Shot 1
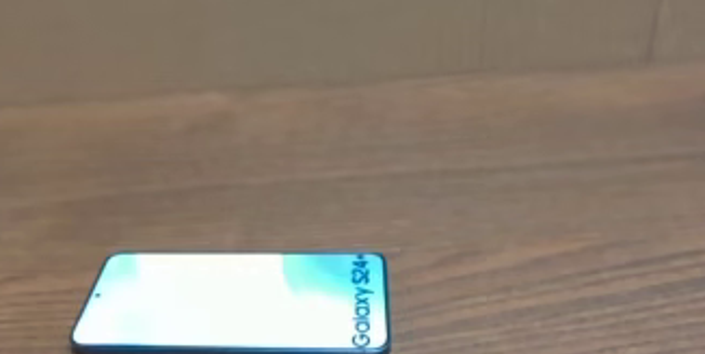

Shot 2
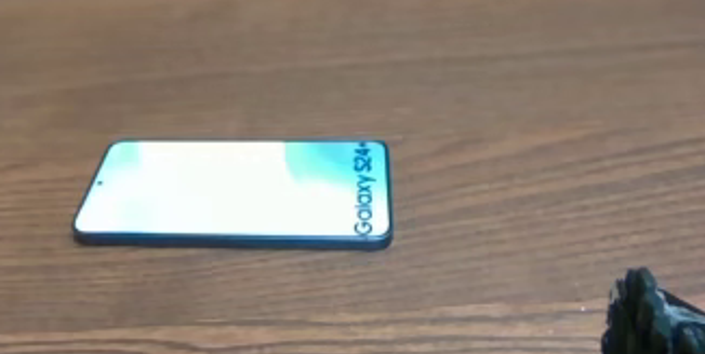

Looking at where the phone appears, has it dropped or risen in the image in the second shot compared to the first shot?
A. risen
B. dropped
A
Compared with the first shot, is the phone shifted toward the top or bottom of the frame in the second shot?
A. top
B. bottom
A
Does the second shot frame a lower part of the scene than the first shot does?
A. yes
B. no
A
